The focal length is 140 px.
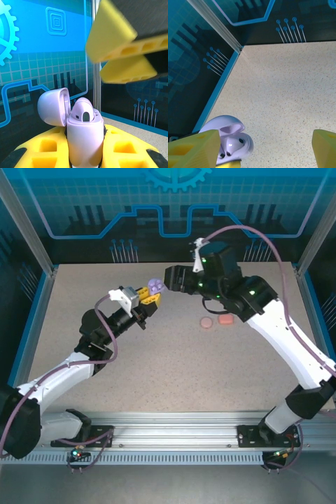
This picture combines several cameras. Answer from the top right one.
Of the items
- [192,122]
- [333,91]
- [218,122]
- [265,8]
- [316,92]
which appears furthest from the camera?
[192,122]

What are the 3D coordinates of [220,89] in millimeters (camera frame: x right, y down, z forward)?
(-171, 32, 771)

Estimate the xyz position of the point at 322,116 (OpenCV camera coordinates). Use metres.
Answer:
(0.227, 0.105, 0.424)

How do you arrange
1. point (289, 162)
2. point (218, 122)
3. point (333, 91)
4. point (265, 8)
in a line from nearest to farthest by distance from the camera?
point (218, 122), point (289, 162), point (333, 91), point (265, 8)

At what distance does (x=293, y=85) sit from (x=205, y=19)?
1.809 feet

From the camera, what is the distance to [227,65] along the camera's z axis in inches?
33.37

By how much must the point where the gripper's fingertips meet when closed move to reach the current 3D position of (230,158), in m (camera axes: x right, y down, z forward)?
(-0.029, 0.032, 0.033)

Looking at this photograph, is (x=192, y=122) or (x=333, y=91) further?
(x=192, y=122)

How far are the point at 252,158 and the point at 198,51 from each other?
0.555 metres

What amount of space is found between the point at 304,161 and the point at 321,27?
48.1 cm

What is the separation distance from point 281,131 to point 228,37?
23.79 inches

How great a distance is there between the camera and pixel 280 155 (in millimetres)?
436

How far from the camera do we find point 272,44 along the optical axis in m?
0.715

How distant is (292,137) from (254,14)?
0.525 metres

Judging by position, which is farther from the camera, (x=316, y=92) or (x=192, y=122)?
(x=192, y=122)

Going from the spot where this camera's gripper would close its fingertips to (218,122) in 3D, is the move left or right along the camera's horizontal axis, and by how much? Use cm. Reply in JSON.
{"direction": "left", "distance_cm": 4.1}

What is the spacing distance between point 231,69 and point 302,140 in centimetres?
54.7

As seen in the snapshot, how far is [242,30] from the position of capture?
73.5 centimetres

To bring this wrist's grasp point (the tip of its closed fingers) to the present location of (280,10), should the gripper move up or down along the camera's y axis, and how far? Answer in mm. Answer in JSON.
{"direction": "up", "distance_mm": 322}

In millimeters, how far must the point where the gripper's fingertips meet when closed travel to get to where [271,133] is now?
426

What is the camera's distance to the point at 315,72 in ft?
1.672

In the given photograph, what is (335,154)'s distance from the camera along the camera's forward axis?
0.061 m

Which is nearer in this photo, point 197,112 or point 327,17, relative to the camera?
point 327,17

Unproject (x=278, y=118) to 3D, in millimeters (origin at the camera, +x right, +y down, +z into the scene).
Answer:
(99, 129, 500)

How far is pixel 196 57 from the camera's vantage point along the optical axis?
707 mm

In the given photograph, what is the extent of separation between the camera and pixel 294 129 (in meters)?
0.451

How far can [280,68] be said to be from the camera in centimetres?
60.9
